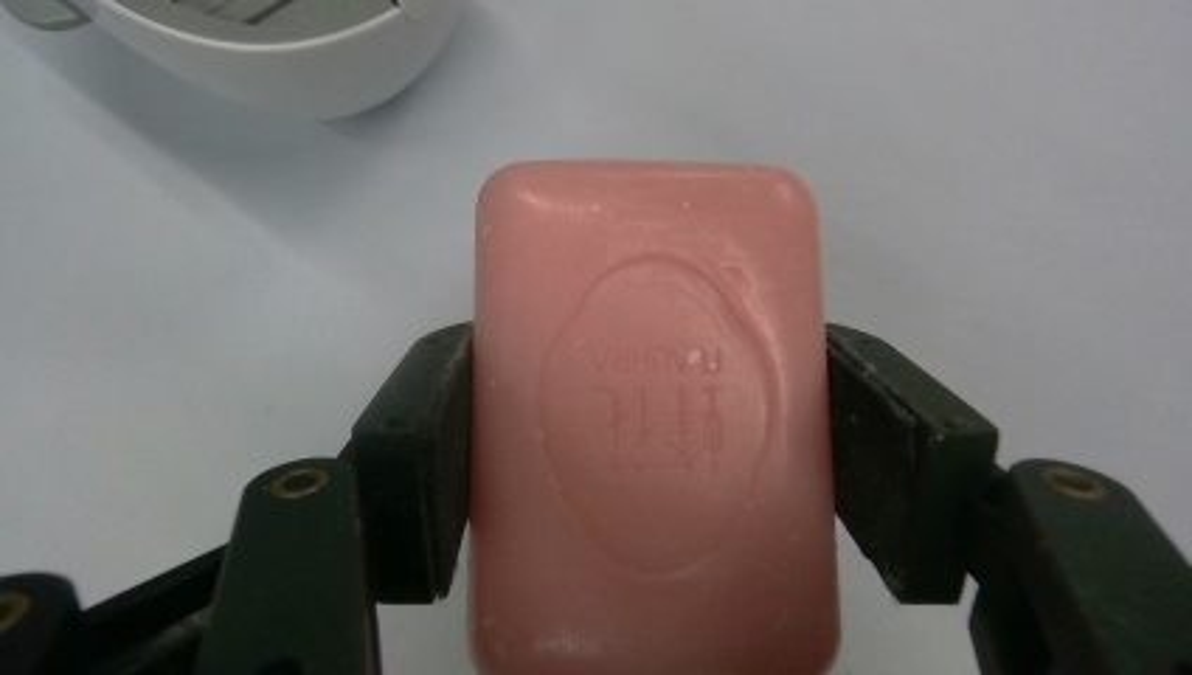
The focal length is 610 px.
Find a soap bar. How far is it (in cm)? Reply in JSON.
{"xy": [656, 544], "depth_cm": 7.9}
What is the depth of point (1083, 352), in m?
0.159
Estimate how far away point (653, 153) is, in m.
0.172
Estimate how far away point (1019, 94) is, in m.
0.177
